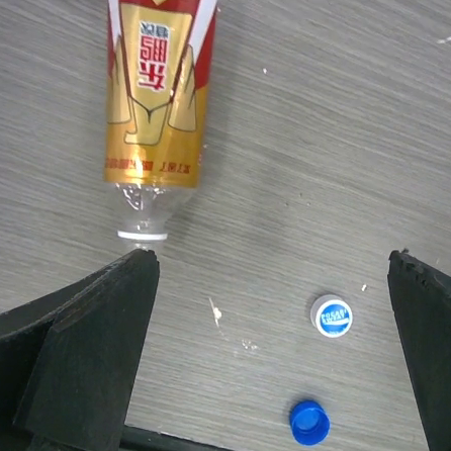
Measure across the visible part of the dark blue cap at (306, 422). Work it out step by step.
Actual span ≈ 3.0 cm
Edge pixels: (291, 428), (327, 416)
Span in the image = sqrt((327 - 291)^2 + (428 - 416)^2) = 38 px
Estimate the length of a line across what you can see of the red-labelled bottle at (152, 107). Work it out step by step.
Actual span ≈ 5.7 cm
Edge pixels: (106, 107), (205, 108)
Span in the image = sqrt((205 - 106)^2 + (108 - 107)^2) = 99 px
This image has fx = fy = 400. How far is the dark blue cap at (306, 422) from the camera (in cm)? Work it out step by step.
Distance = focal length * actual span / span in the image = 400 * 3.0 / 38 = 31.6 cm
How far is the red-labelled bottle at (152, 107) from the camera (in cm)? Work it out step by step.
Distance = focal length * actual span / span in the image = 400 * 5.7 / 99 = 23.0 cm
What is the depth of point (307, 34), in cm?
30.5
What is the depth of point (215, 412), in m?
0.304
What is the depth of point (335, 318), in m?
0.302
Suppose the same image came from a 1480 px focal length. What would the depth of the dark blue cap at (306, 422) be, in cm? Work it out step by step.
Distance = focal length * actual span / span in the image = 1480 * 3.0 / 38 = 116.8 cm
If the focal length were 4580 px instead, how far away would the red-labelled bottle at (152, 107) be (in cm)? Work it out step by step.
Distance = focal length * actual span / span in the image = 4580 * 5.7 / 99 = 263.7 cm
